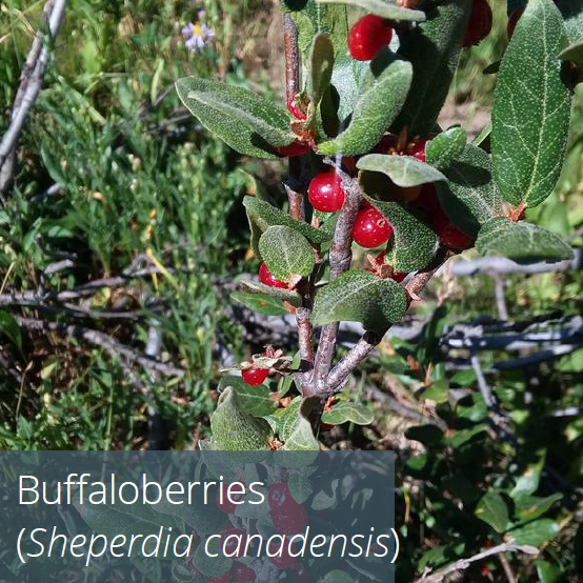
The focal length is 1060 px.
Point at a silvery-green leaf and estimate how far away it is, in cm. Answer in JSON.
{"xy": [237, 116], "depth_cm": 20.1}
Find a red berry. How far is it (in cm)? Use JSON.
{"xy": [368, 37], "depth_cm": 19.5}
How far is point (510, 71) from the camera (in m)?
0.20
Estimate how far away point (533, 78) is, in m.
0.20
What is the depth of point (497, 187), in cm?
21.0
